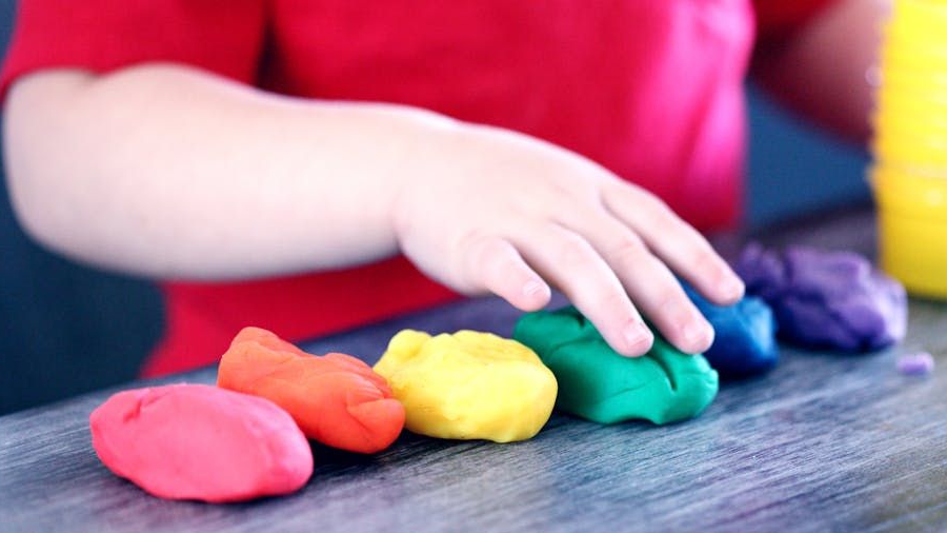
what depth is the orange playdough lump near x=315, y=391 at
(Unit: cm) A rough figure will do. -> 51 centimetres
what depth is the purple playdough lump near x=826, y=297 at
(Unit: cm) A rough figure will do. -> 60 centimetres
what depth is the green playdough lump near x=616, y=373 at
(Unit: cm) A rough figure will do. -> 53 centimetres
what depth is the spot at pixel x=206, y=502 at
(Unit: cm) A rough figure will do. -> 49 centimetres
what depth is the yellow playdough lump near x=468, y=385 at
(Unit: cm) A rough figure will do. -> 52 centimetres
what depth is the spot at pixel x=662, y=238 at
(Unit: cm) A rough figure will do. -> 57 centimetres
